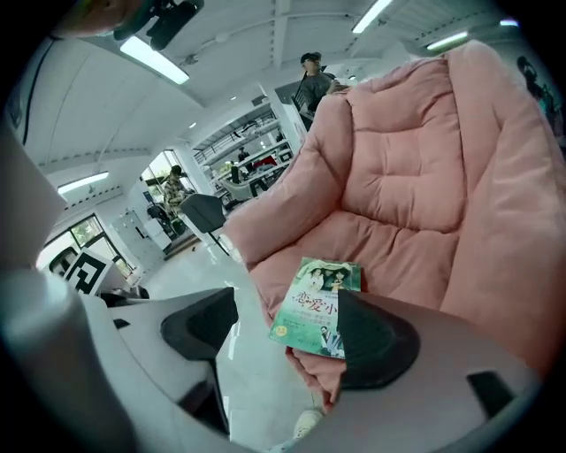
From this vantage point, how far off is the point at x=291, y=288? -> approximately 0.282 m
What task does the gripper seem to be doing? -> It seems to be picking up a green book from a pink padded chair or placing it there.
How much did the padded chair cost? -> The photo can't tell us how much the chair cost.
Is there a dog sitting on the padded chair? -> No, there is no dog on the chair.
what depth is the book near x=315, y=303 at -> approximately 0.240 m
